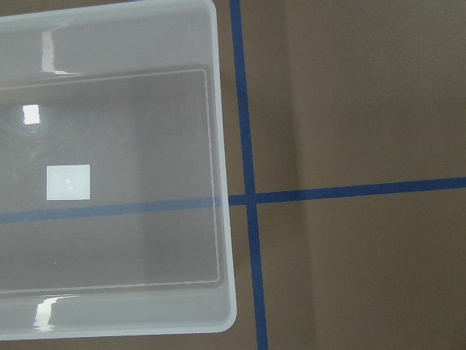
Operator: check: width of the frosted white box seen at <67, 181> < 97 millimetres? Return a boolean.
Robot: true
